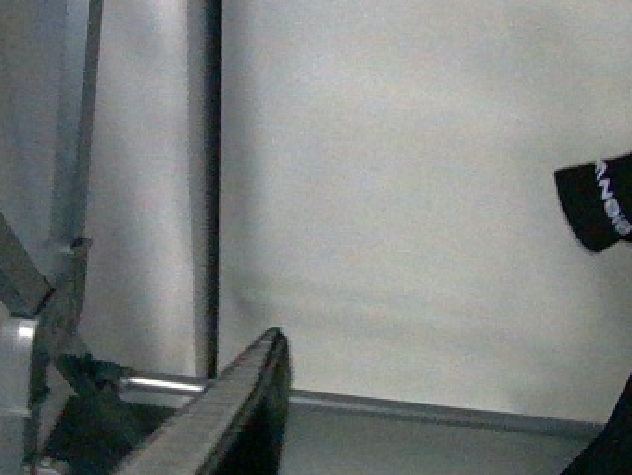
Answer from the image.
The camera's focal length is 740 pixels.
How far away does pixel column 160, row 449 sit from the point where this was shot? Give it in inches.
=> 3.0 inches from the camera.
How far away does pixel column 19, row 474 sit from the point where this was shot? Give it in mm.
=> About 876 millimetres from the camera.
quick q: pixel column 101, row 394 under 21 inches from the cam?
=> nope
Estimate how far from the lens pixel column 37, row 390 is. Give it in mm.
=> It's about 852 millimetres away.
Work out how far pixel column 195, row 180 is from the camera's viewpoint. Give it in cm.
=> Estimated at 122.5 centimetres.
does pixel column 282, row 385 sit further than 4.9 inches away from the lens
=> nope
